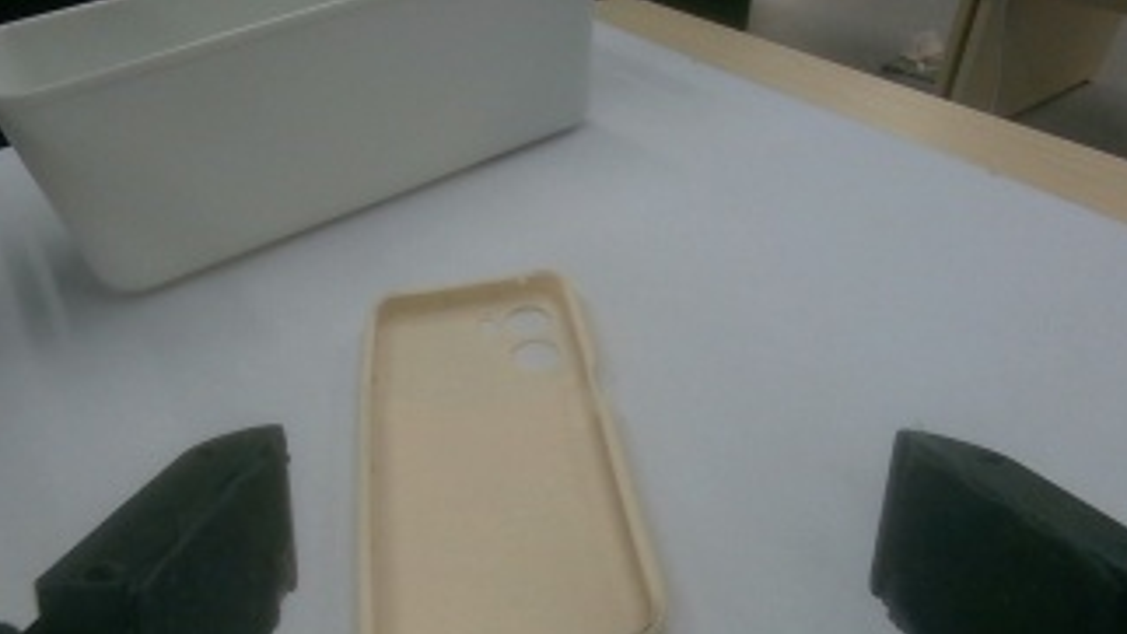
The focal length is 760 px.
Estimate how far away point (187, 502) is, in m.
0.078
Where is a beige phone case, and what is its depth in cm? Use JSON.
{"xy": [512, 586], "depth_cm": 21.7}
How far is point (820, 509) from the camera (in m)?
0.227
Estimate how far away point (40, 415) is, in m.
0.289
